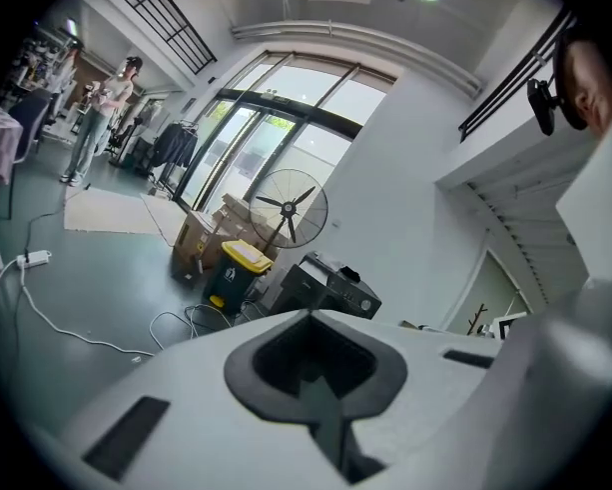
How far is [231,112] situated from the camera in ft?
7.452

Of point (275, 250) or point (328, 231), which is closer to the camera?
point (328, 231)

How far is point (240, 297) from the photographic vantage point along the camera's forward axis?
1.153 metres

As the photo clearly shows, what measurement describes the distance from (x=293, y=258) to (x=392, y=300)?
4.242 ft

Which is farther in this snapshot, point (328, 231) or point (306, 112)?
point (306, 112)

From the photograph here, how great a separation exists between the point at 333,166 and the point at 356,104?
1.339 metres

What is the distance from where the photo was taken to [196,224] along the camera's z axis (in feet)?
4.345

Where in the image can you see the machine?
[326, 290]

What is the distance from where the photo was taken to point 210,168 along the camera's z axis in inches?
91.99

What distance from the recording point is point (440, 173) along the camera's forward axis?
1.471 metres

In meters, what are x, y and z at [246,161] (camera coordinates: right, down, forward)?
(-1.012, -1.392, 2.226)

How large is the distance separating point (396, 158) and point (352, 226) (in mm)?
1077

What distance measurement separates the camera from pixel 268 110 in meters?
2.168

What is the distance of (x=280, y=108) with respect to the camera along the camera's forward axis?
2.095m

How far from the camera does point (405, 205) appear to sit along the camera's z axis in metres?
1.555

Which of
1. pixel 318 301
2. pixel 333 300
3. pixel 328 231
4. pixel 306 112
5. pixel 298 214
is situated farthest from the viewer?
pixel 306 112

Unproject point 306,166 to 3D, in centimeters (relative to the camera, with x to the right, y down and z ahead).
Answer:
(-0.4, -117.7, 208.8)

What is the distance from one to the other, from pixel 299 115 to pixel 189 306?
300.3 cm
